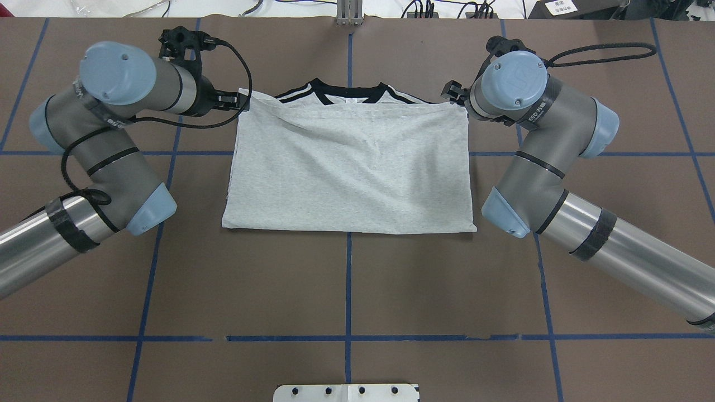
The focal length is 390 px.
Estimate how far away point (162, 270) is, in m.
0.796
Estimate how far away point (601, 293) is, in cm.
79.2
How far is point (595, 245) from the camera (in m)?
0.522
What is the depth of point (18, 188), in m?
0.856
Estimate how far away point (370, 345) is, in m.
0.756
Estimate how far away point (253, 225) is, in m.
0.825
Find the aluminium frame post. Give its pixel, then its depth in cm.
(348, 12), 99.1 cm
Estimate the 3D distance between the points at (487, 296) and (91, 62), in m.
0.757
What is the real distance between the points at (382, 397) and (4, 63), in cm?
119.3
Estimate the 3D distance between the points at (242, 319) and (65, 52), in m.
0.830
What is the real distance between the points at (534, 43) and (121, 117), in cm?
96.7
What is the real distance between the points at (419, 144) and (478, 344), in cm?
44.1
